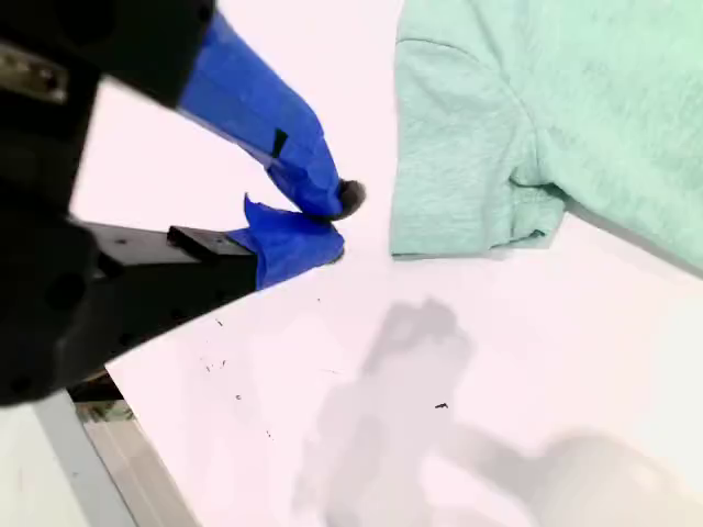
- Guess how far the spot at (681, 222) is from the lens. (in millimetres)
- 122 millimetres.
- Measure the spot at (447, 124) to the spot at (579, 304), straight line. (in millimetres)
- 78 millimetres.
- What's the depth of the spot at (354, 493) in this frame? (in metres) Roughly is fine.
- 0.18 metres.
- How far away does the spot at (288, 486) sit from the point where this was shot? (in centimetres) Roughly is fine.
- 20 centimetres.
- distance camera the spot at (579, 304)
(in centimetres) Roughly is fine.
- 14 centimetres.
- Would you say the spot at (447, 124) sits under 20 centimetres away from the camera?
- Yes.
